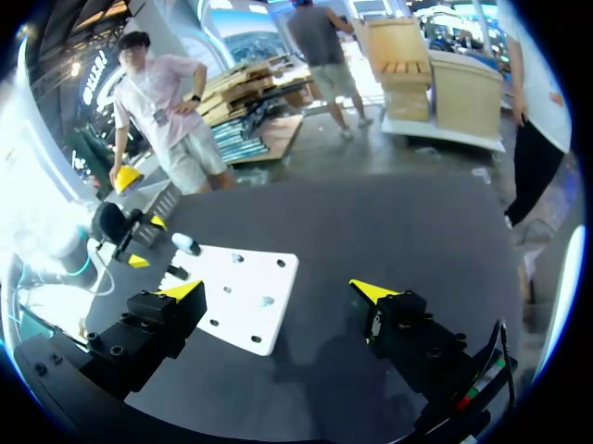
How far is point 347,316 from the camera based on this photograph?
0.215 metres

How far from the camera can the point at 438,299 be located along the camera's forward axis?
0.174 meters

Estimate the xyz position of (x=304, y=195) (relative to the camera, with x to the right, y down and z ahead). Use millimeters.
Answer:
(39, -40, 388)

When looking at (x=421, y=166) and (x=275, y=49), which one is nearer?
(x=421, y=166)

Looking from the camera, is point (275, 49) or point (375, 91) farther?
point (275, 49)

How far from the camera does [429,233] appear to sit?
0.234m

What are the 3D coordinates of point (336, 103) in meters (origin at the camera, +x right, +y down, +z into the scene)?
(0.494, -1.077, 1.604)

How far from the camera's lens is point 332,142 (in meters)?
1.840

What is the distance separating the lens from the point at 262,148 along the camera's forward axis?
5.801ft

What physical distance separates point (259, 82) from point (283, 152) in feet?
3.076

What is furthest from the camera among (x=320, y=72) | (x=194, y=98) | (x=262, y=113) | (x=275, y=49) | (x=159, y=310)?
(x=275, y=49)

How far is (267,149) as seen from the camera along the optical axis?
1.791 m

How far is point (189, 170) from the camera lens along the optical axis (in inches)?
40.96

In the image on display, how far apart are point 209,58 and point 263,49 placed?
5.480ft

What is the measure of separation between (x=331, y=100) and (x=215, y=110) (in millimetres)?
1067

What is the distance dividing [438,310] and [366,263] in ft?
0.416

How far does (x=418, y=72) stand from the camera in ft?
3.044

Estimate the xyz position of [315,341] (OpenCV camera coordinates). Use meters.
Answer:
(0.038, 0.158, 0.207)

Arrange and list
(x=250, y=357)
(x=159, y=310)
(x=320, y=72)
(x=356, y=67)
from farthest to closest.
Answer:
(x=356, y=67) → (x=320, y=72) → (x=250, y=357) → (x=159, y=310)

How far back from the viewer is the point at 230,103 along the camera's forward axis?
1.519 meters

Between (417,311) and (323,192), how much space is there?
32.3 cm

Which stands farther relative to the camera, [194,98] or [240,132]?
[240,132]

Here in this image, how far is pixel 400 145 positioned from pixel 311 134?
1031mm
